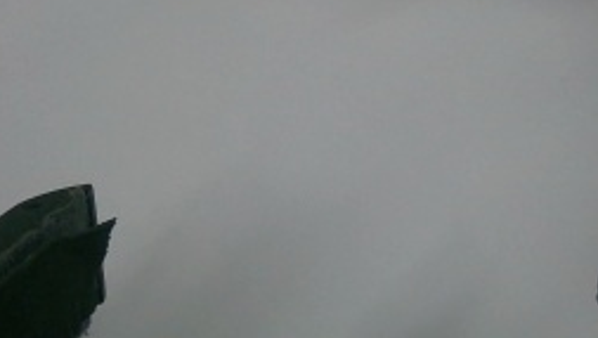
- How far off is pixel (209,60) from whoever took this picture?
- 24 centimeters.
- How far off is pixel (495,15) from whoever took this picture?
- 29 centimeters.
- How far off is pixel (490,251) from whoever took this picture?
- 18 centimeters.
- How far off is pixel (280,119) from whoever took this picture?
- 22 centimeters.
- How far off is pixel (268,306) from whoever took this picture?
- 16 centimeters.
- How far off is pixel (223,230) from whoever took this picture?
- 18 centimeters.
